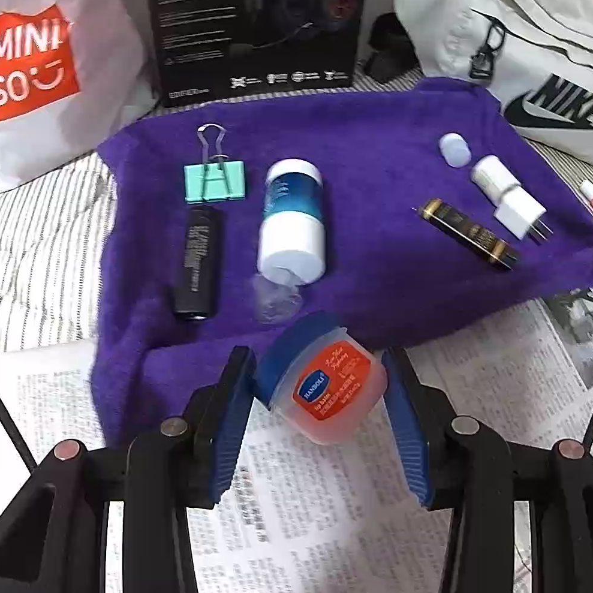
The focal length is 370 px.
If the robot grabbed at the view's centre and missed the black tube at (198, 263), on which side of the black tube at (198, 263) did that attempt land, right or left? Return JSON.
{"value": "right"}
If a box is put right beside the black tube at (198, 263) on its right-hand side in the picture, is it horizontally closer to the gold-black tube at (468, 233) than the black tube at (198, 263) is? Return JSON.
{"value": "yes"}
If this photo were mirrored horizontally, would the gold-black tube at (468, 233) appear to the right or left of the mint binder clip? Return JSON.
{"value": "left"}
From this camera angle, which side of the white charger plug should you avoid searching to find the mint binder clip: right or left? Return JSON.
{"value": "right"}
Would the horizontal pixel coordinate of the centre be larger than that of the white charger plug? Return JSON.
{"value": "no"}
